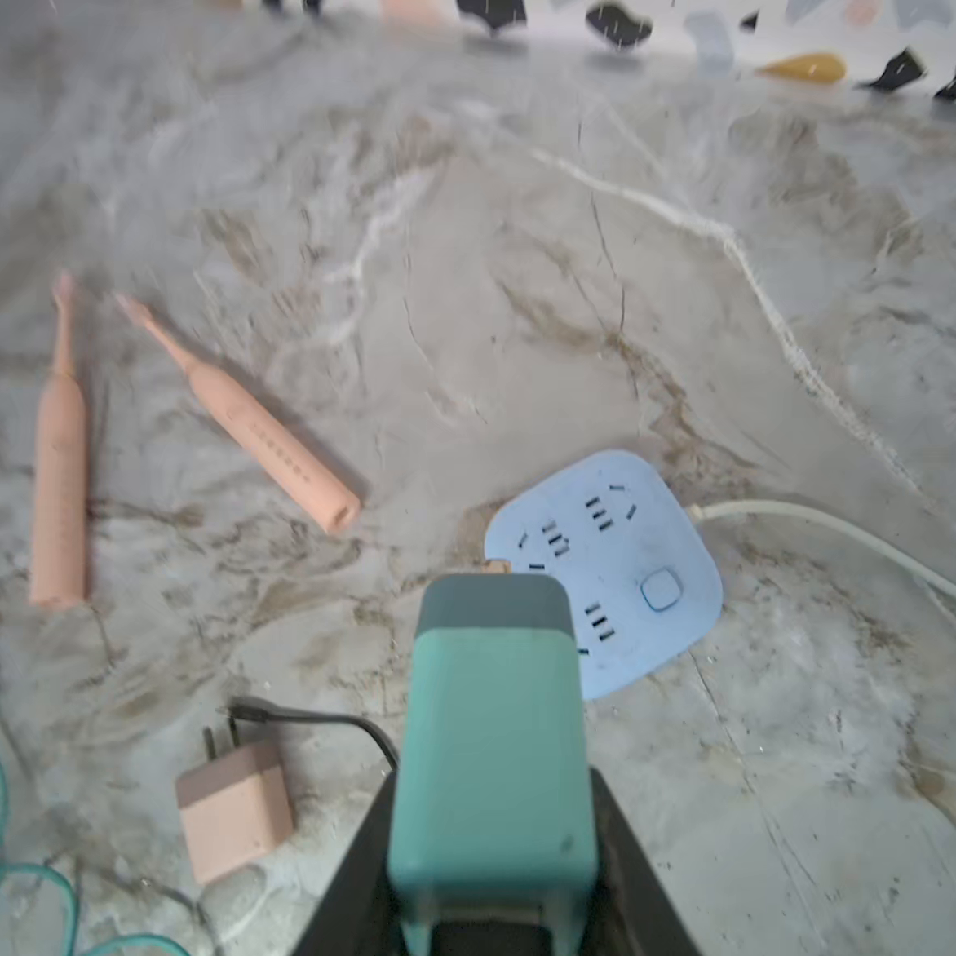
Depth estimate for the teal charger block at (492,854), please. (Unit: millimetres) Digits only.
63
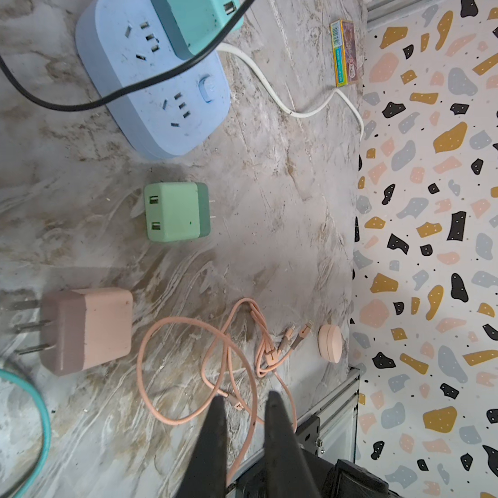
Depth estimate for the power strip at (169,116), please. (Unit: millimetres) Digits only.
205
